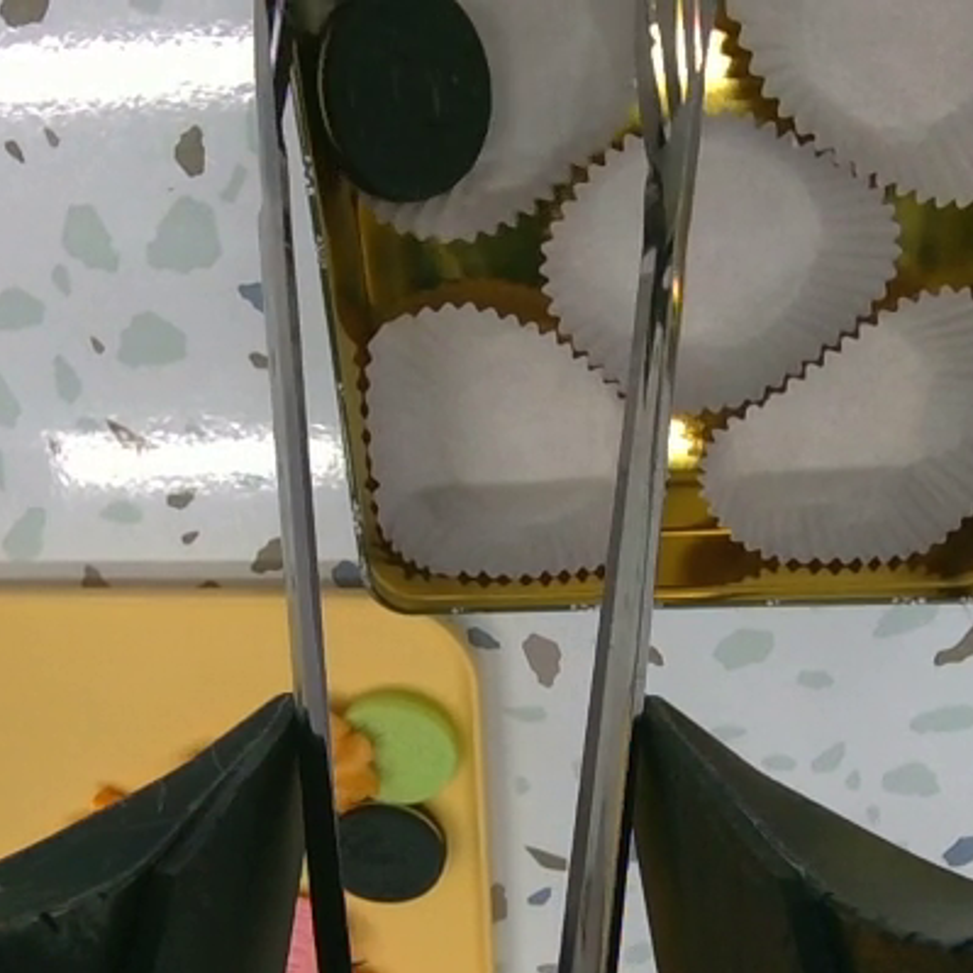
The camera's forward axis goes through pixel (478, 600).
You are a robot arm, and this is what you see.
Query: What move, in millimeters along the camera axes (x right, y down, z forward), would bring the gripper's fingertips exactly to the paper cup?
Result: (8, -132, 74)
Query: Please provide the x, y, z coordinates, in millimeters, of the black cookie in a frame centered at the closed fingertips of the gripper and aligned with the camera (x right, y down, z forward).
Result: (-15, -132, 66)
